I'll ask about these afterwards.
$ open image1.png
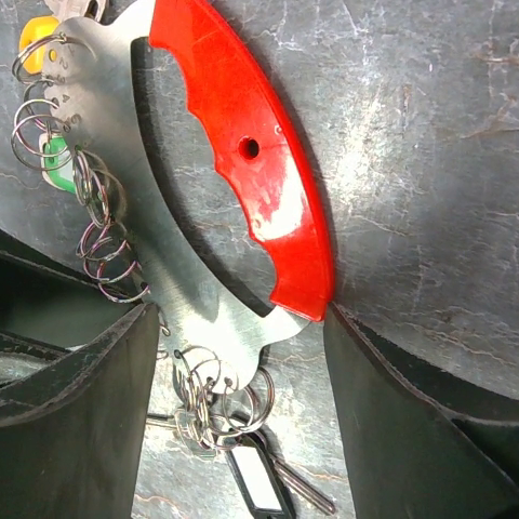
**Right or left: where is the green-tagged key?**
Left

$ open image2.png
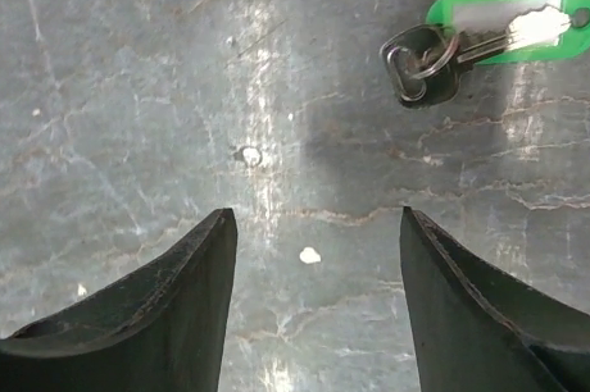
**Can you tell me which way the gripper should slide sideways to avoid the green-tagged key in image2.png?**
Left

